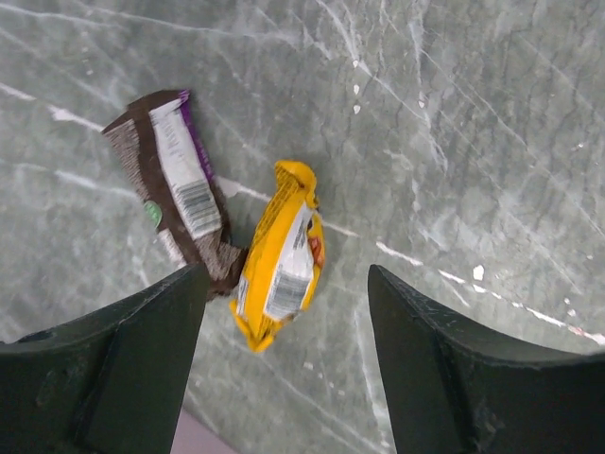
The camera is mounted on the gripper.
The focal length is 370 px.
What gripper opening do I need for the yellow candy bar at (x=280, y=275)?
Roughly 4.1 cm.
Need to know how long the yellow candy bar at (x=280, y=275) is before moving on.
About 11.5 cm, I think.
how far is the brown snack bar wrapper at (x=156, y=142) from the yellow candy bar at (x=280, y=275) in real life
They're about 10.6 cm apart.
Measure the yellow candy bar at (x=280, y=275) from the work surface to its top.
I'd say 3.9 cm.
